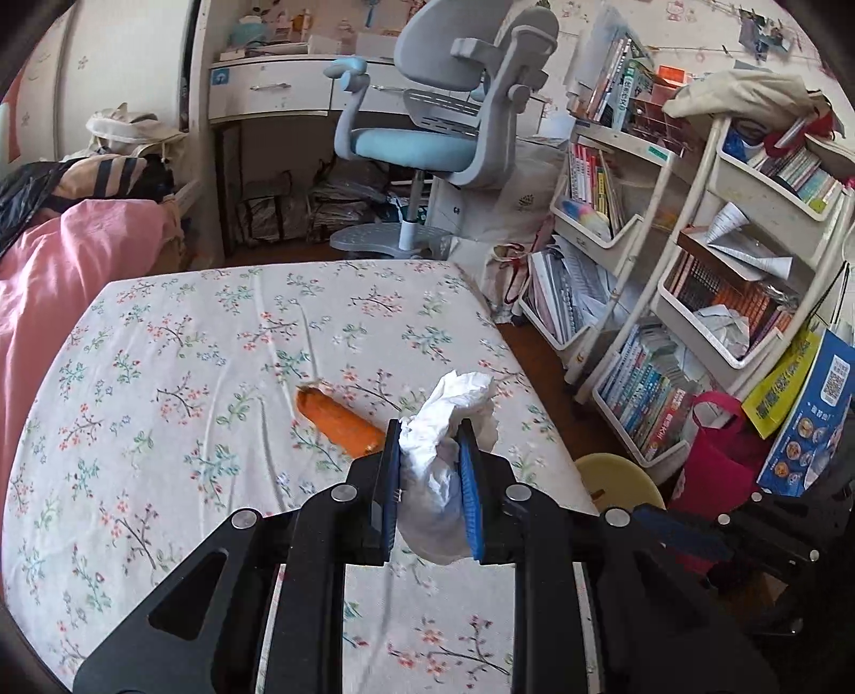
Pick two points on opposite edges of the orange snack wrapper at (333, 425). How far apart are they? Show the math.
True size ≈ 2.6 cm
Edges: (326, 437), (347, 406)
Size in the image = √((347 − 326)² + (437 − 406)²) = 37 px
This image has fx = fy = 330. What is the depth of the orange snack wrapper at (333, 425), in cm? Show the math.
Distance = focal length × true size ÷ size in the image = 330 × 2.6 ÷ 37 = 23.2 cm
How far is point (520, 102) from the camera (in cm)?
50.1
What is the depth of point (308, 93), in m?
0.765
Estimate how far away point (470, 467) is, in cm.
9.0
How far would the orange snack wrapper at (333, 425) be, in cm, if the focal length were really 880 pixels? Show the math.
Distance = focal length × true size ÷ size in the image = 880 × 2.6 ÷ 37 = 61.8 cm
